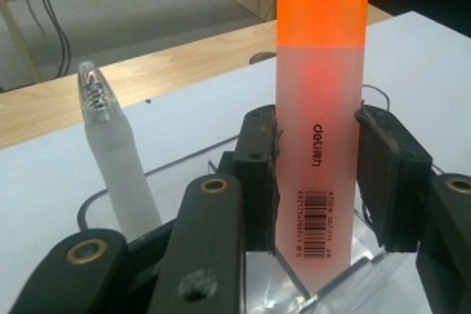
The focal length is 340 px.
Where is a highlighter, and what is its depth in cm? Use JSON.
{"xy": [324, 66], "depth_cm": 9.4}
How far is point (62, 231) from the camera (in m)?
0.195
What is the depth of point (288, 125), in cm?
9.8
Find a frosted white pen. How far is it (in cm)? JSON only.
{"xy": [113, 153], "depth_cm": 9.3}
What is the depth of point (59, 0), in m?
1.881
